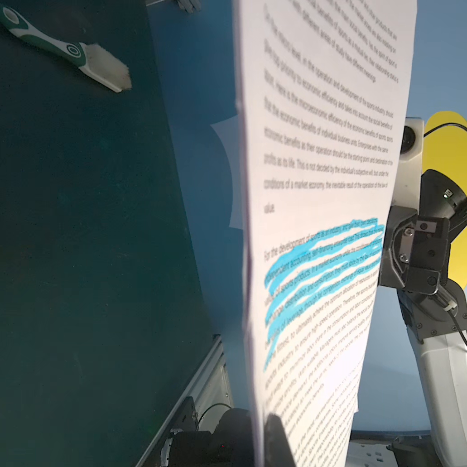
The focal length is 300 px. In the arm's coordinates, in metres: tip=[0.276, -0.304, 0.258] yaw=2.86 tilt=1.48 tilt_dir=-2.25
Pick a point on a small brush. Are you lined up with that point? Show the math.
Small brush: at (93, 59)
Spot straight below the gripper: (261, 423)
Gap right in the picture: about -0.007 m
Gap up in the picture: about 0.392 m
Picture right, in the arm's axes = (cos(yaw), sin(yaw)) = (cos(2.86), sin(2.86)) = (-0.961, 0.278)
Picture up, in the arm's axes = (-sin(yaw), cos(yaw)) = (-0.278, -0.961)
Move = gap right * picture right + gap up * picture up = -0.007 * (-0.961, 0.278) + 0.392 * (-0.278, -0.961) = (-0.102, -0.379) m
Goal = tip + move = (0.276, -0.304) + (-0.102, -0.379) = (0.174, -0.683) m
Length of the move = sqrt((-0.102)^2 + (-0.379)^2) = 0.392 m
Lined up (within 0.02 m)? 0.392 >= 0.02, so no
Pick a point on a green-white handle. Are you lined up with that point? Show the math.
Green-white handle: at (9, 16)
Spot straight below the gripper: (261, 423)
Gap right in the picture: about -0.074 m
Gap up in the picture: about 0.319 m
Picture right, in the arm's axes = (cos(yaw), sin(yaw)) = (cos(2.86), sin(2.86)) = (-0.961, 0.278)
Picture up, in the arm's axes = (-sin(yaw), cos(yaw)) = (-0.278, -0.961)
Move = gap right * picture right + gap up * picture up = -0.074 * (-0.961, 0.278) + 0.319 * (-0.278, -0.961) = (-0.018, -0.327) m
Goal = tip + move = (0.276, -0.304) + (-0.018, -0.327) = (0.258, -0.631) m
Length of the move = sqrt((-0.018)^2 + (-0.327)^2) = 0.327 m
Lined up (within 0.02 m)? 0.327 >= 0.02, so no
